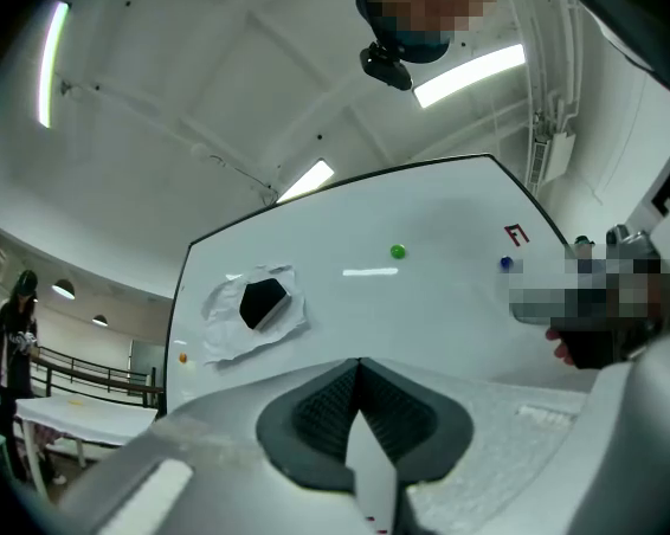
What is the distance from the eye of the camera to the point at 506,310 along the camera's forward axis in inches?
9.38

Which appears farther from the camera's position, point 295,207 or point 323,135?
point 323,135

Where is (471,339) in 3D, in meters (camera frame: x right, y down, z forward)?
(0.231, 0.125, 0.243)

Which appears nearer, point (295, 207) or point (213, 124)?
point (295, 207)

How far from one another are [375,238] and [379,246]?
0.080ft

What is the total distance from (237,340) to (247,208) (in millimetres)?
2908

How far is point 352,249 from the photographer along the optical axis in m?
0.40

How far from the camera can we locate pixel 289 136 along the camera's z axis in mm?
1975

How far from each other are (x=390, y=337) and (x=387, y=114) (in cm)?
252.9

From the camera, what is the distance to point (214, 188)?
7.676 ft

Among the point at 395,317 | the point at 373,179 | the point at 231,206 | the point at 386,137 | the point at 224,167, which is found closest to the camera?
the point at 395,317

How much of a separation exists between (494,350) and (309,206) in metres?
0.56

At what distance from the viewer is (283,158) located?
221.7 centimetres

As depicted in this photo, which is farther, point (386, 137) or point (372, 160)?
point (372, 160)

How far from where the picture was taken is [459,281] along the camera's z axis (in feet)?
0.96

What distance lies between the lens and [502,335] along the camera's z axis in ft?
0.73

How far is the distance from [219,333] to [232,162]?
268.1cm

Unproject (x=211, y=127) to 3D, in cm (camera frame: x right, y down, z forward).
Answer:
(-161.9, -176.7, 169.9)

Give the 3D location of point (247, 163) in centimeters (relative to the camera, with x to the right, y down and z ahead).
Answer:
(-125.7, -145.7, 221.8)

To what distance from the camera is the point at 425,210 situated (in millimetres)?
388

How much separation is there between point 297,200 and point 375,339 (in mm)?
463

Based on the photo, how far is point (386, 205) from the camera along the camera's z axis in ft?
1.41

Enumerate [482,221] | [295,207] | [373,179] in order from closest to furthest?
[482,221]
[373,179]
[295,207]
